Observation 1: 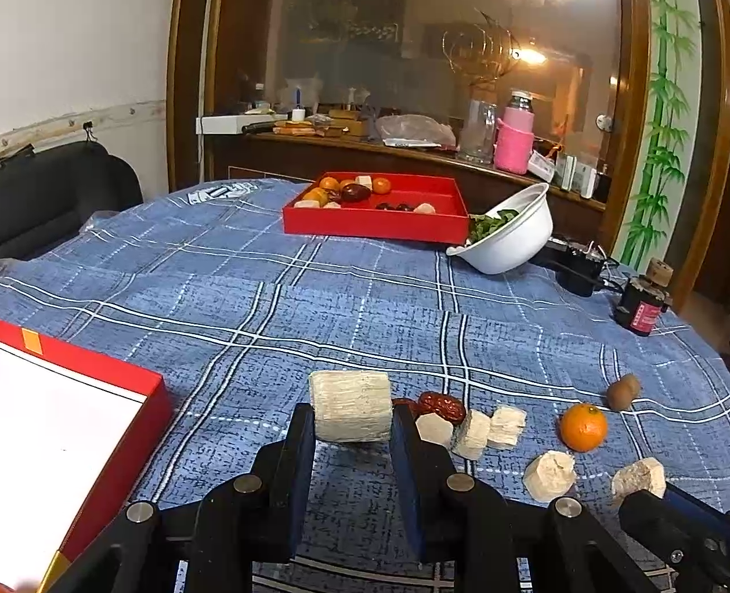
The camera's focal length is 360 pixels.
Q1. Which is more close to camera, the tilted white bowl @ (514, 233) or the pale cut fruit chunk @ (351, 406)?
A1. The pale cut fruit chunk.

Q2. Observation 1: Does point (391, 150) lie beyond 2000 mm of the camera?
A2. No.

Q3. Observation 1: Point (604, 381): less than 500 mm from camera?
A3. Yes.

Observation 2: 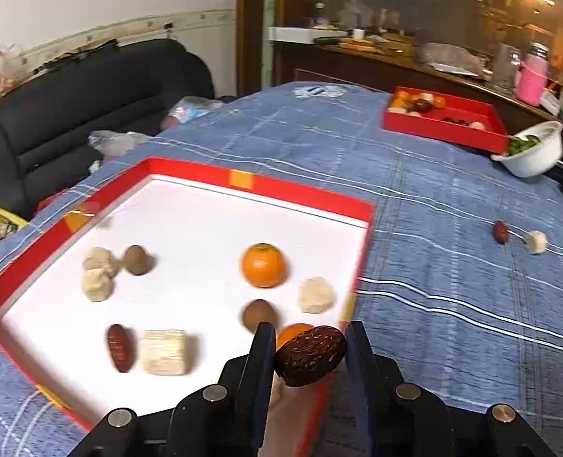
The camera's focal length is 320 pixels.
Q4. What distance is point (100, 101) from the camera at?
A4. 970 mm.

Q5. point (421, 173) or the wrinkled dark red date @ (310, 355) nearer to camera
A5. The wrinkled dark red date @ (310, 355).

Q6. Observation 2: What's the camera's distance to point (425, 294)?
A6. 234 mm.

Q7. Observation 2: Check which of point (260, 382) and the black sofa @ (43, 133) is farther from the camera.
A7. The black sofa @ (43, 133).

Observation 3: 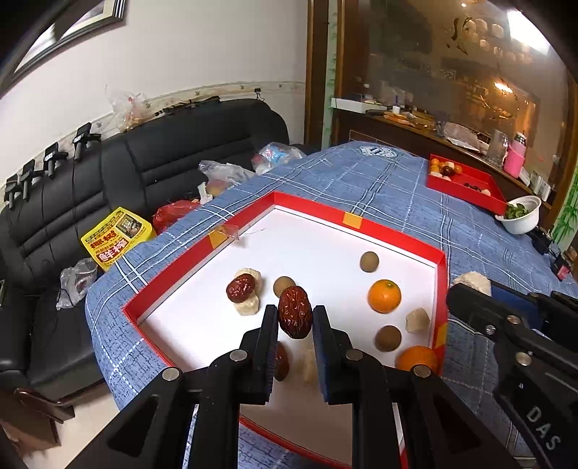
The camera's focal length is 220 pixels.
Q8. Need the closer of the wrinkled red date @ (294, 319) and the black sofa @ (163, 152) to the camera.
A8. The wrinkled red date.

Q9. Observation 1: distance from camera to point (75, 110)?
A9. 901 mm.

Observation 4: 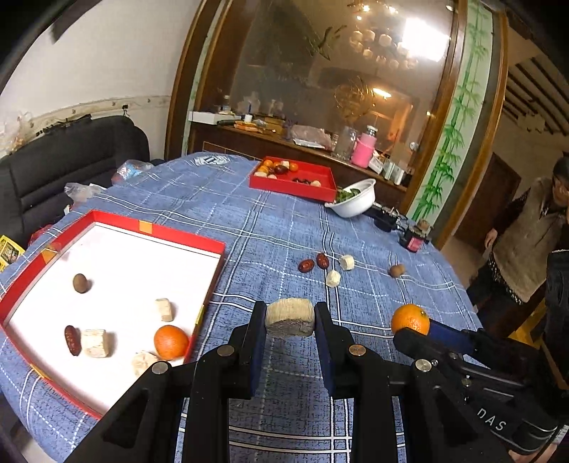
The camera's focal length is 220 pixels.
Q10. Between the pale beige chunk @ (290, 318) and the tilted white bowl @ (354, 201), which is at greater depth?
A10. The tilted white bowl.

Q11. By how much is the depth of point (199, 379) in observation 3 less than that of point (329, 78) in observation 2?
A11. 983 mm.

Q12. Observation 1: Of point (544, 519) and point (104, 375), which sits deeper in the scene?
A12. Point (104, 375).

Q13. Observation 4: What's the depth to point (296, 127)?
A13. 1023 mm.

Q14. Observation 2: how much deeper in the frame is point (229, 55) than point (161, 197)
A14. 1199 mm.

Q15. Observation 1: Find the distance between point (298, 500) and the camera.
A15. 76 mm.

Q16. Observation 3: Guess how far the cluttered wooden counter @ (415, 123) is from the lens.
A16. 767 mm.

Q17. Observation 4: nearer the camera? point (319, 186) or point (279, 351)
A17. Point (279, 351).

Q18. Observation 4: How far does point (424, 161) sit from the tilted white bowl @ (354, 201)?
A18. 548 mm.

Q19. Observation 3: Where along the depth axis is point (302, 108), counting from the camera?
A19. 1408 mm.

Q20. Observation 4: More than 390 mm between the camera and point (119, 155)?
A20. Yes.

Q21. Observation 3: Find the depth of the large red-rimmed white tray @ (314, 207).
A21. 308 mm.

